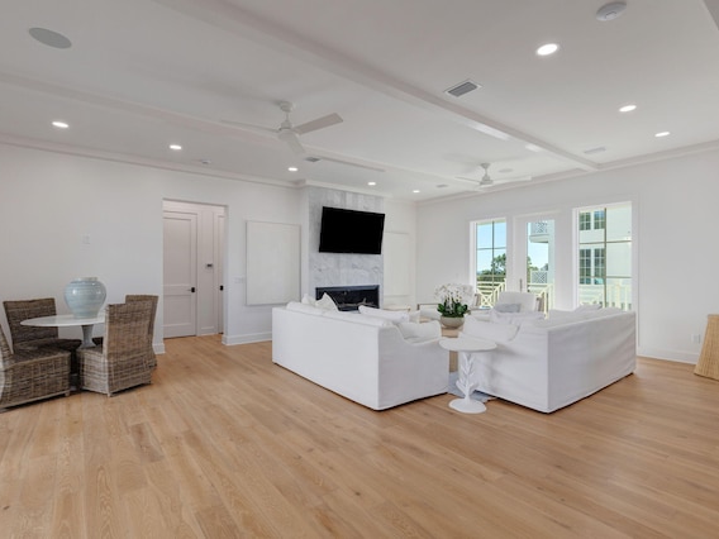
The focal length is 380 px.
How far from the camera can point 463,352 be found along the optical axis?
3562 mm

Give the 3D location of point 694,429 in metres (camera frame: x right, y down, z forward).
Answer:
(2.69, 1.29, 3.04)

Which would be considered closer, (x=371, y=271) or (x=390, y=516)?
(x=390, y=516)

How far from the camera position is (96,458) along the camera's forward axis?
2.63 metres

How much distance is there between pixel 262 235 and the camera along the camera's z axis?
6.78 m

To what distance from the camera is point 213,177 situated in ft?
20.7

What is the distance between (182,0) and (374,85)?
147 cm

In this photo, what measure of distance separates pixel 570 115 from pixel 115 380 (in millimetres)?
5436

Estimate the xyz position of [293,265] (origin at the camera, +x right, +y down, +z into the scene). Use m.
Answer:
(-1.24, -0.08, 7.13)

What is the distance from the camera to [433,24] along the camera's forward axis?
8.16 feet

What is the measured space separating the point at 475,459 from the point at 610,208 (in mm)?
5145

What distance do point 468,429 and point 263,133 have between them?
3.80 metres

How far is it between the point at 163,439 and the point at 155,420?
448 mm

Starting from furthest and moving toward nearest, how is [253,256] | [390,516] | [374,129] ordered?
[253,256]
[374,129]
[390,516]

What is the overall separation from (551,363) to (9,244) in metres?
6.29

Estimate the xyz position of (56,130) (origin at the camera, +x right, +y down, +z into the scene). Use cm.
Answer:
(-351, -161, 447)

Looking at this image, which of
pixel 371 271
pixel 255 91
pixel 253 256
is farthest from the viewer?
pixel 371 271

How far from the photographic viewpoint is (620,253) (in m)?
5.85

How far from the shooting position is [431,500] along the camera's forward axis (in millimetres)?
2139

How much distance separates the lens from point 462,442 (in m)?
2.84

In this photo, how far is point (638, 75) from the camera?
3.12m

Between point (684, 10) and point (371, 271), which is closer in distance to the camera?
point (684, 10)
